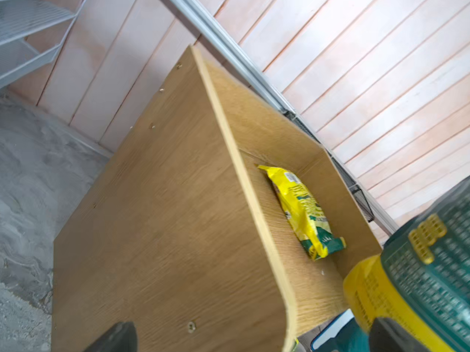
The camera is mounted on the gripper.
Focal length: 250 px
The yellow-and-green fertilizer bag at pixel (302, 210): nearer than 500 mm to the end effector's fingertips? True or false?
True.
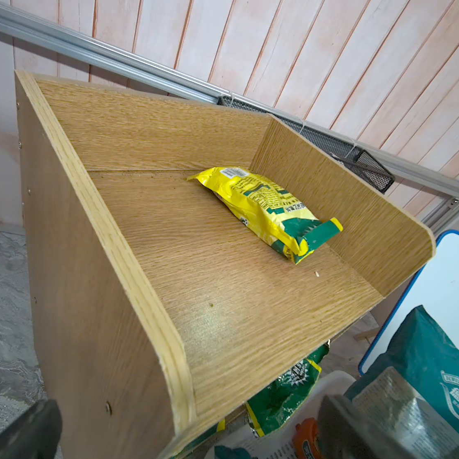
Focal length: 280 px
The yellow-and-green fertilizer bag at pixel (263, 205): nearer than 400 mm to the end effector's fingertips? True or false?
True.
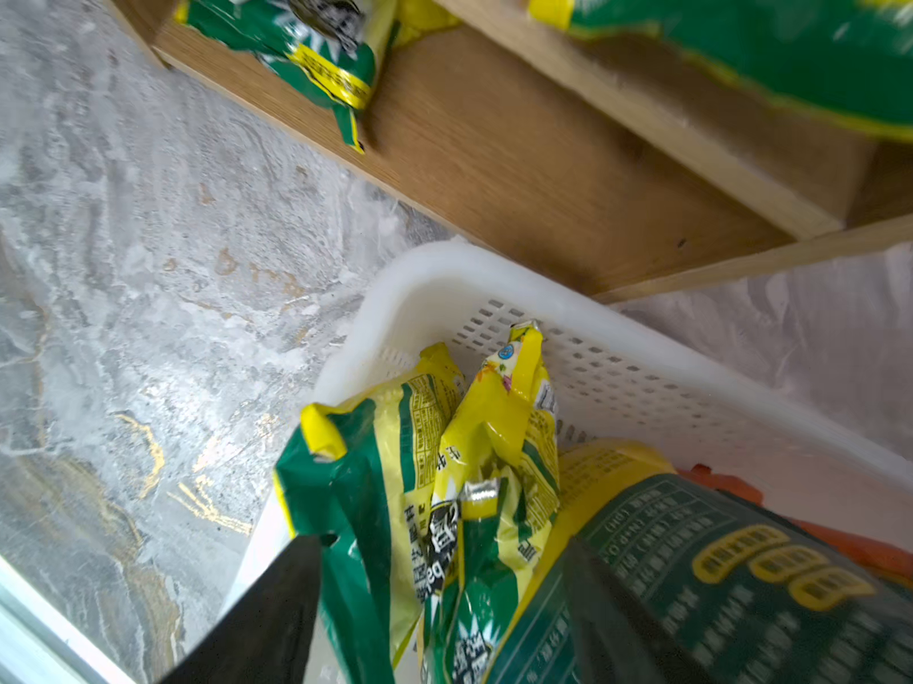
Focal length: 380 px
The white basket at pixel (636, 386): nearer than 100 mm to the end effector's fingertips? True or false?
False.
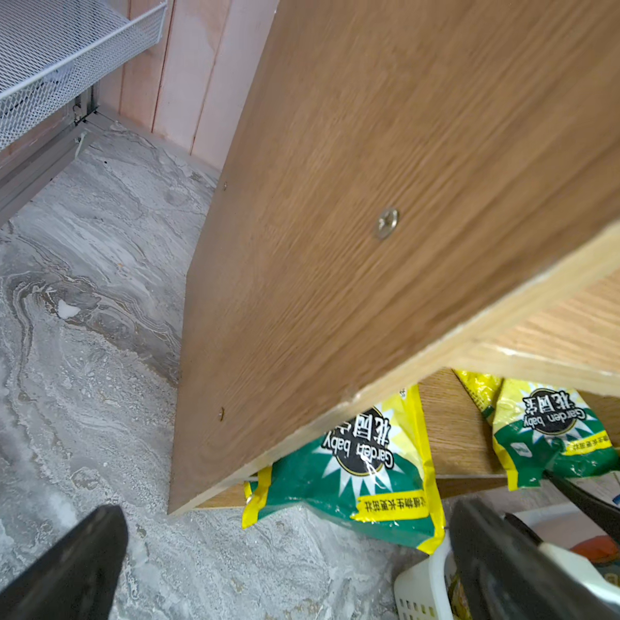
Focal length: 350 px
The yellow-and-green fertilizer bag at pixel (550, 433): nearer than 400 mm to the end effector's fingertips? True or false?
True.
